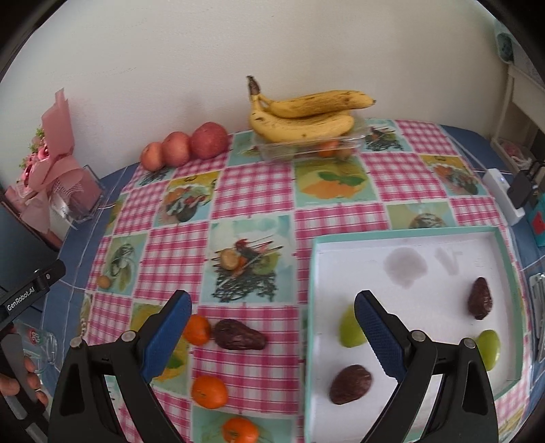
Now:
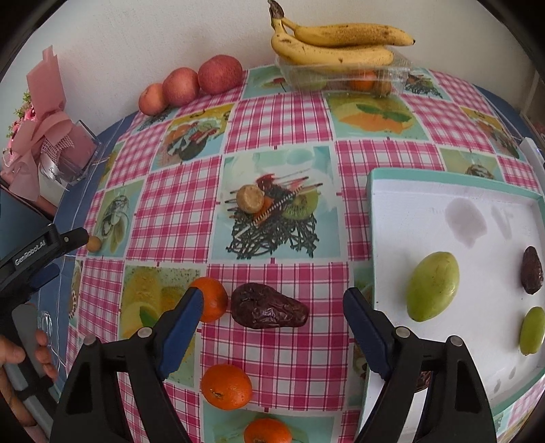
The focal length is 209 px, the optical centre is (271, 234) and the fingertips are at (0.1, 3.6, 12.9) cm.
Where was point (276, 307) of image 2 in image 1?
[243, 335]
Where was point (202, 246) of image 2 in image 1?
[194, 292]
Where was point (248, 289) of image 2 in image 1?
[225, 322]
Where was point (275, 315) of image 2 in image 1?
[243, 340]
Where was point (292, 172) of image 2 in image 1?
[260, 238]
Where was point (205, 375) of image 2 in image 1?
[194, 384]
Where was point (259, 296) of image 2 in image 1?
[232, 327]
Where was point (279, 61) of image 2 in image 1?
[256, 135]
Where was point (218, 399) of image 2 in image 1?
[202, 398]
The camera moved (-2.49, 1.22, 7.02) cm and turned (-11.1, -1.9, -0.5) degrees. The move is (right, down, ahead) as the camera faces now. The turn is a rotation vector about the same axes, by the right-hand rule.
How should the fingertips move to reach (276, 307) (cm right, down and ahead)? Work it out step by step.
Match in image 1: (243, 335)
Lens distortion: too large to triangulate
Depth ~ 13.5 cm
Right of the camera ~ 0.3 cm
Down from the camera ~ 4.9 cm
Offset = (right, down, depth) - fingertips = (0.3, 4.9, 13.5) - (0.1, 3.6, 12.9) = (0.2, 1.3, 0.6) cm
Between the fingers? maybe
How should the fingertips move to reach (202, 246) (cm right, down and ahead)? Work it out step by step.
Match in image 1: (194, 292)
Lens distortion: small
Corrected for the turn = (194, 292) rotated by (11.1, 1.9, 0.5) degrees = (204, 249)
Parallax in y = 249 - 246 = 3 px, too small to triangulate
Depth ~ 19.1 cm
Right of the camera ~ -6.5 cm
Down from the camera ~ 1.2 cm
Offset = (right, down, depth) - fingertips = (-6.5, 1.2, 19.1) - (0.1, 3.6, 12.9) = (-6.6, -2.4, 6.2) cm
Between the fingers? no
